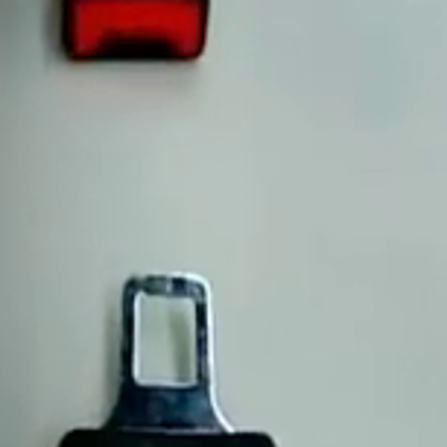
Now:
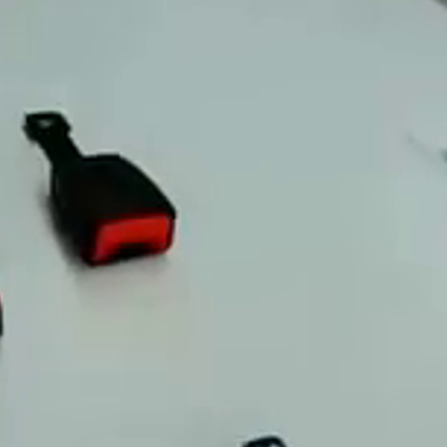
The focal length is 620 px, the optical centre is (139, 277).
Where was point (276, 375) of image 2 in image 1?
[301, 279]
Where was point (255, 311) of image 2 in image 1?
[310, 170]
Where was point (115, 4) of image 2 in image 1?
out of view
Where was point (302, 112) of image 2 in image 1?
out of view
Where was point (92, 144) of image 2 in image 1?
out of view
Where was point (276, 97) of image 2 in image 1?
out of view
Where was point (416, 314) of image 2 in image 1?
out of view
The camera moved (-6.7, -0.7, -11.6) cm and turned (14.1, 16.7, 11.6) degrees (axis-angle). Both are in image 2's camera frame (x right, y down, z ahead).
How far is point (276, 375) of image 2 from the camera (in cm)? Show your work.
In image 1: (301, 279)
Lens distortion: small
Without the rotation = (301, 279) rotated by (-14.1, -16.7, -11.6) degrees = (132, 418)
Shift in x = 132 - 276 = -144 px
Pixels from centre = 132 - 139 = -7 px
Depth = (focal length * move right - pixels from centre * move ahead) / shift = (620 * (-6.7) - (-7) * (-11.6)) / (-144) = (-4154 - 81.2) / (-144) = -4235.2 / (-144) = 29.4 cm
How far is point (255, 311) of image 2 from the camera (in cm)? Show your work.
In image 1: (310, 170)
Lens distortion: too large to triangulate
Depth by eye ≈ 32.3 cm
